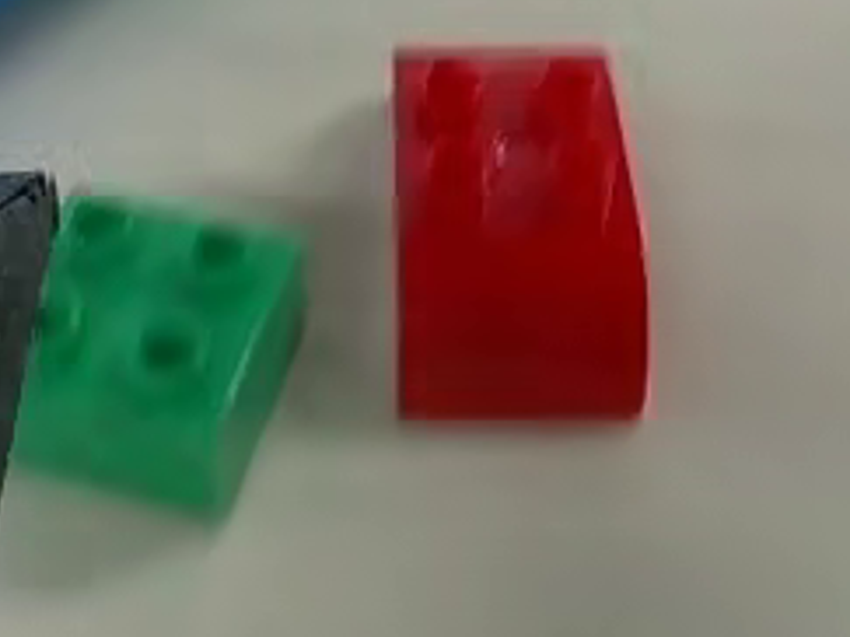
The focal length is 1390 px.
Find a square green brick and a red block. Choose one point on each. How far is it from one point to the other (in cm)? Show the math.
Square green brick: pixel (166, 313), depth ~ 15.8 cm
Red block: pixel (522, 323), depth ~ 16.5 cm
Gap in the image plane ~ 4.1 cm
Depth gap = 16.5 - 15.8 = 0.7 cm
Distance = sqrt(gap in the image plane**2 + depth gap**2) = sqrt(4.1**2 + 0.7**2) = 4.2 cm
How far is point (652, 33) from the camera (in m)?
0.225
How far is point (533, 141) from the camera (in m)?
0.182
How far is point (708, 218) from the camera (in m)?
0.196
